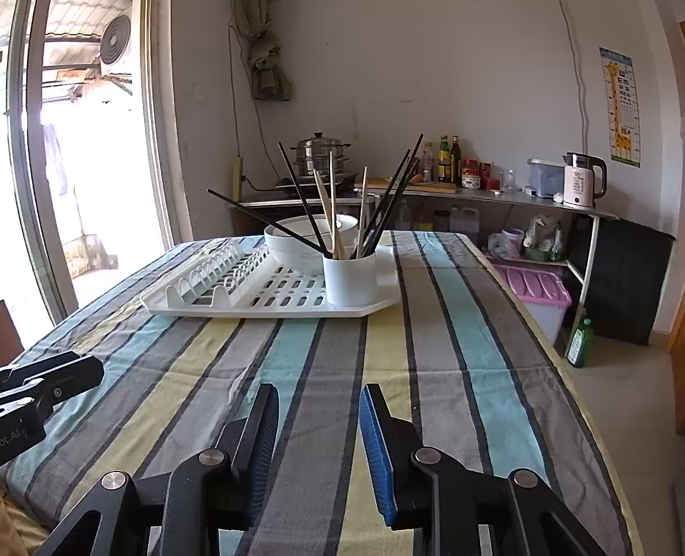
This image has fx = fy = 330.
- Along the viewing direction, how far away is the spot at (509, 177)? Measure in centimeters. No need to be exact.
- Close to 146 cm.
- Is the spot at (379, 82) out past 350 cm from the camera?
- No
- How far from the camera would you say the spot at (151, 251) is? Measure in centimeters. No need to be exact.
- It's 145 cm away.
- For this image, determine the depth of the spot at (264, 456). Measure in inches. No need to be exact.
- I'd say 3 in.
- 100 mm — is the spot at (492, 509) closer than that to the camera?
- Yes
